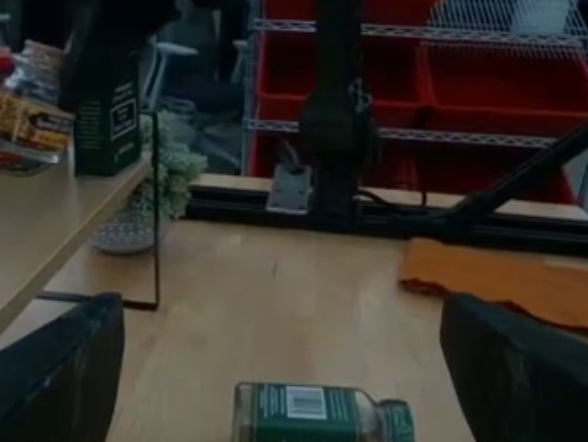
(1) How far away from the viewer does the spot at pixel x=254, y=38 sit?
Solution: It's 1.997 m away.
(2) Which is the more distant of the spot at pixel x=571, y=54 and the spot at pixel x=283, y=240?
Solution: The spot at pixel x=571, y=54 is the farther one.
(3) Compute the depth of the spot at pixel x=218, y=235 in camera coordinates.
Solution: About 0.675 m from the camera.
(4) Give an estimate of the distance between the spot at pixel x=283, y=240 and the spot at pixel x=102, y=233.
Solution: Around 0.208 m.
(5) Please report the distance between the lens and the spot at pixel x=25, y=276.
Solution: It's about 0.264 m away.
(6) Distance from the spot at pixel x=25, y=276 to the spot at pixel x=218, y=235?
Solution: 0.413 m or so.
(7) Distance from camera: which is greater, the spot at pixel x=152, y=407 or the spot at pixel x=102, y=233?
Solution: That would be the spot at pixel x=102, y=233.
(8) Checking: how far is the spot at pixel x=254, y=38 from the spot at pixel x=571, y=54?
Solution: It's about 1.132 m.
